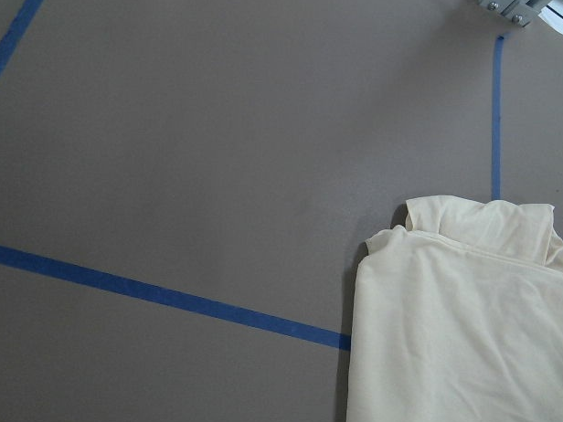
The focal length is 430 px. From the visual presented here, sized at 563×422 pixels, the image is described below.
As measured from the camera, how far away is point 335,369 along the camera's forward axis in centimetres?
28.3

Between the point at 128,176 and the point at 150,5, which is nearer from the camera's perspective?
the point at 128,176

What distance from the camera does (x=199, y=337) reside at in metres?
0.262

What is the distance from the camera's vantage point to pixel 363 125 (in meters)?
0.354

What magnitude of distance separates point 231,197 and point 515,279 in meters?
0.243

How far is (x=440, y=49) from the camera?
41.3 cm

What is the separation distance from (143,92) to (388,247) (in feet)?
0.682

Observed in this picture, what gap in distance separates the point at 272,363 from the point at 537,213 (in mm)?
262

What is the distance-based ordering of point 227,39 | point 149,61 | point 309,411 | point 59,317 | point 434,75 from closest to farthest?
1. point 59,317
2. point 309,411
3. point 149,61
4. point 227,39
5. point 434,75

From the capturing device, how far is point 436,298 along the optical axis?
0.321 m

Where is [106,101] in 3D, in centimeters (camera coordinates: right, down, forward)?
(-11.9, -7.4, 29.1)

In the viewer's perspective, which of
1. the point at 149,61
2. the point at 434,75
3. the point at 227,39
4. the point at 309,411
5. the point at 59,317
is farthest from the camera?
the point at 434,75

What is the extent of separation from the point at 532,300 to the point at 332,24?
292mm

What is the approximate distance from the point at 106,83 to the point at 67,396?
0.200 metres

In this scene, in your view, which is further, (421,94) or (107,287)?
(421,94)

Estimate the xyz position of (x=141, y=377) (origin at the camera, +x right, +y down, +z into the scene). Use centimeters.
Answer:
(-8.1, 9.6, 24.6)

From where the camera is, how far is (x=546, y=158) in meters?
0.414

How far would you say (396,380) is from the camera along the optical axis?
0.943ft

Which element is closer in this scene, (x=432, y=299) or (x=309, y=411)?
(x=309, y=411)

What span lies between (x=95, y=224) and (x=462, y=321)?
272 mm

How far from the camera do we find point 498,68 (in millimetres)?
431

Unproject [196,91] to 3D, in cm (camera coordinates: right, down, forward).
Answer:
(-6.3, -8.8, 31.4)

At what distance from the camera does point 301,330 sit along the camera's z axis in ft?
0.931
